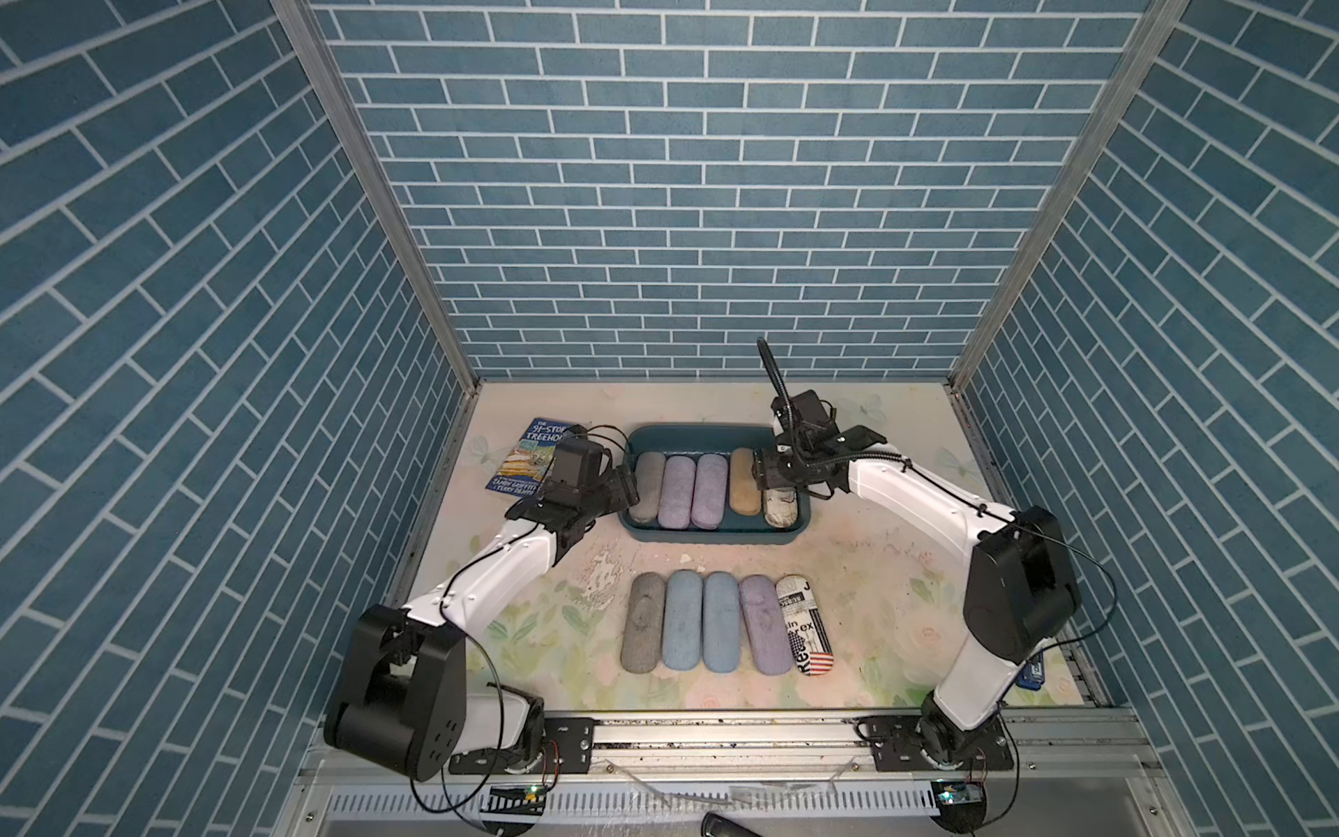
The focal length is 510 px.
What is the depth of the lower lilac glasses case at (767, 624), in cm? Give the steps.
Edges: (759, 573), (775, 676)
Real size ≈ 16.3 cm
Size in the image = √((775 - 759)² + (676 - 573)²) = 104 px
Distance from the camera = focal length × real size / size in the image = 510 × 16.3 / 104 = 79.9 cm
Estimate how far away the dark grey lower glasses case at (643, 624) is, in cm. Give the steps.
Edges: (638, 675), (648, 572)
Real size ≈ 16.2 cm
Size in the image = √((648 - 638)² + (675 - 572)²) = 103 px
Distance from the camera = focal length × real size / size in the image = 510 × 16.2 / 103 = 80.2 cm
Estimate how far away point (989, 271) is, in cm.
104.9
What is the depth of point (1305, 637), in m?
0.559
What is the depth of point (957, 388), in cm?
127.6
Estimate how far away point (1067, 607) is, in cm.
49.9
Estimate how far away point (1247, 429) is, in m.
0.619
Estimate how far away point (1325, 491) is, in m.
0.543
